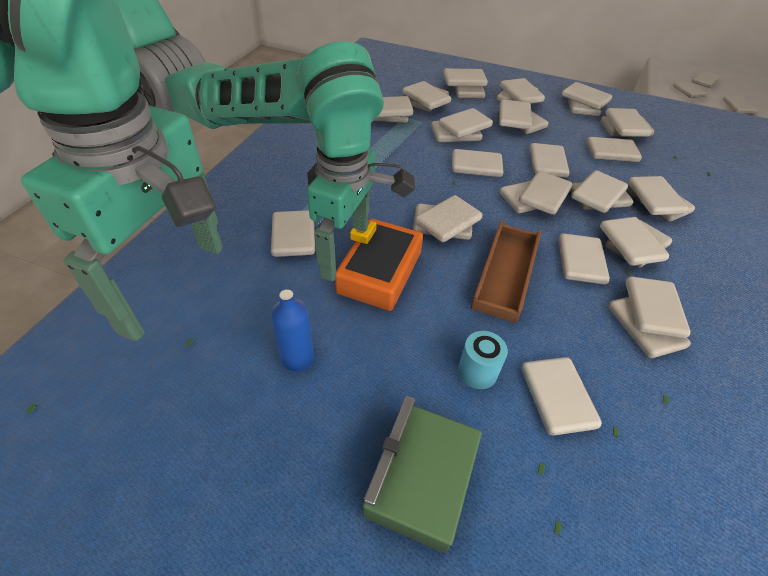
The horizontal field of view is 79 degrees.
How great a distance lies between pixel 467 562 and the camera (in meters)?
0.610

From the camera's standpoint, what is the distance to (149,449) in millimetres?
691

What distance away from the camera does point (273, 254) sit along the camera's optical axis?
3.112 ft

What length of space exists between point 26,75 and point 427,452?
586mm

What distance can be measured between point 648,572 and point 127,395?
79.8 centimetres

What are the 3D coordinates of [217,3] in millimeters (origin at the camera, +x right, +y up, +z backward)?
(-1030, 1761, -2876)

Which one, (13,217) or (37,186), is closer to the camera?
(37,186)

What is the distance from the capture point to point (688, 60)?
2521 millimetres

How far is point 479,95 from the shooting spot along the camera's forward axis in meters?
1.448

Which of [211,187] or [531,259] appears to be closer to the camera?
[531,259]

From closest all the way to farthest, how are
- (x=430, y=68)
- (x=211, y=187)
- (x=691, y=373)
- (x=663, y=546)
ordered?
(x=663, y=546), (x=691, y=373), (x=211, y=187), (x=430, y=68)

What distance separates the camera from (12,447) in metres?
0.685

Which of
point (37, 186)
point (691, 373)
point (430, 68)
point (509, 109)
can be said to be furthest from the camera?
point (430, 68)

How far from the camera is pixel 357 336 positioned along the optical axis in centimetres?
84.1

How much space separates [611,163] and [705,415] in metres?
0.734

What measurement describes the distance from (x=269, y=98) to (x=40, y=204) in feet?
1.072

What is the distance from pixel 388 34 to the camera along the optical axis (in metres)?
3.016

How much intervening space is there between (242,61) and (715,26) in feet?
9.212

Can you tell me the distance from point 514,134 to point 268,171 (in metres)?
0.698

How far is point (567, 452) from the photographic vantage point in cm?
71.4

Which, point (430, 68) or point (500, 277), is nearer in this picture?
point (500, 277)

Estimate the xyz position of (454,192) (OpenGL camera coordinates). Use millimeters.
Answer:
(172, 234, -1137)

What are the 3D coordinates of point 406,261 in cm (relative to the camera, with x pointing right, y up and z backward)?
(4.3, 5.1, -88.9)
